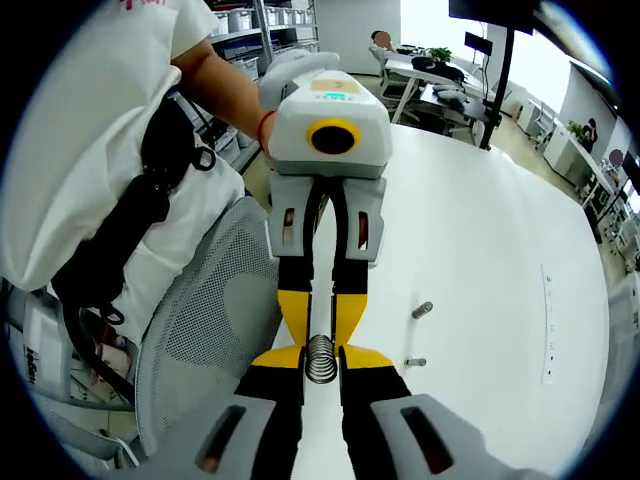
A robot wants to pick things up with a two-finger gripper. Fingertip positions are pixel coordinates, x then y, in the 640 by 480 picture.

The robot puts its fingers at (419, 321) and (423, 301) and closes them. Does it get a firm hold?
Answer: Yes

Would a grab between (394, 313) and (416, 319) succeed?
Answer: No

